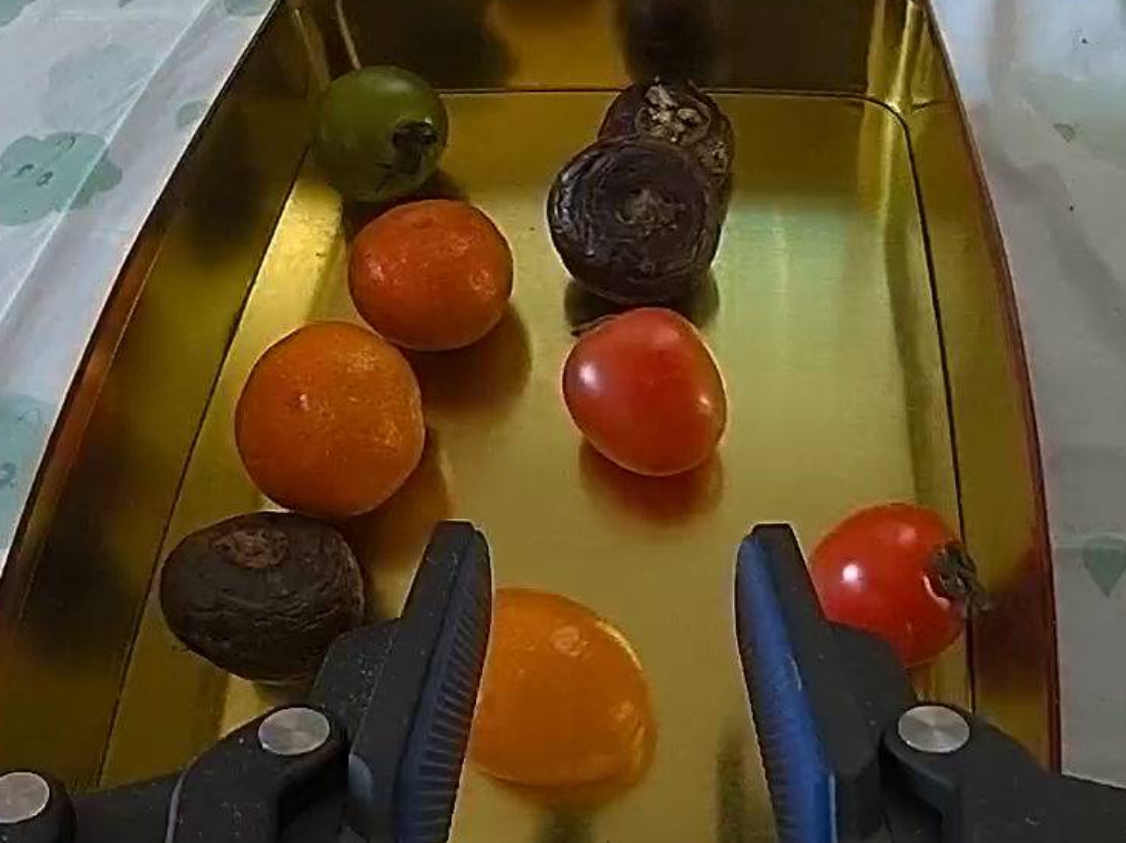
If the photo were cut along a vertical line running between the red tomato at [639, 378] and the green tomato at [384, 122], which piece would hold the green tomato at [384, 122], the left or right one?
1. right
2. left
2
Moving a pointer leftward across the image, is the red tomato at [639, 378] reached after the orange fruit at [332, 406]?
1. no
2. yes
1
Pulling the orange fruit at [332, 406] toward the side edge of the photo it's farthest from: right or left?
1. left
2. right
2
